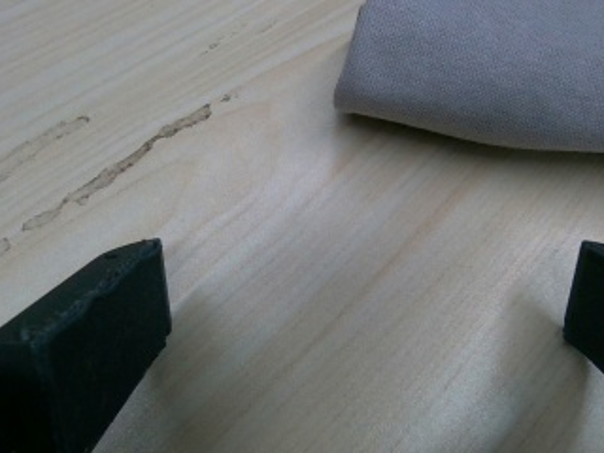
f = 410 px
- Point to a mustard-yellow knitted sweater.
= Mustard-yellow knitted sweater not visible
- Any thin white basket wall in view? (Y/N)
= N
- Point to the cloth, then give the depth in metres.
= (544, 70), 0.092 metres
